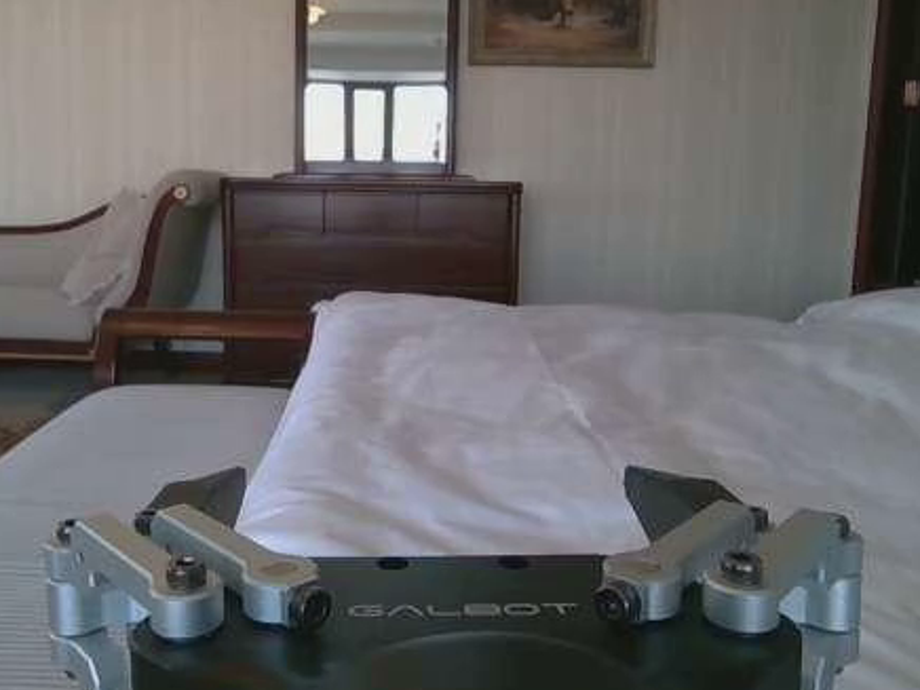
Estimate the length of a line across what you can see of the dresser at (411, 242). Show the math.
Actual size ≈ 113.7 cm
Edge pixels: (224, 242), (518, 242)
Apparent size = 518 - 224 = 294 px
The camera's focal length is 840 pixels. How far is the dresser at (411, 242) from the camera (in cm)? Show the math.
Distance = focal length * actual size / apparent size = 840 * 113.7 / 294 = 324.9 cm
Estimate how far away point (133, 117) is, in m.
3.66
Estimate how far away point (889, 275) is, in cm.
356.8
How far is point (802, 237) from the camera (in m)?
3.69
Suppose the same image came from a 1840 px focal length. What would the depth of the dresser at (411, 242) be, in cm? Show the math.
Distance = focal length * actual size / apparent size = 1840 * 113.7 / 294 = 711.6 cm
